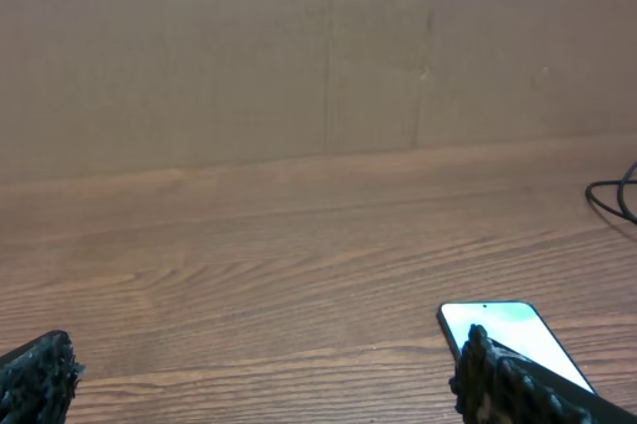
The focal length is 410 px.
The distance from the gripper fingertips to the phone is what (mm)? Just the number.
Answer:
288
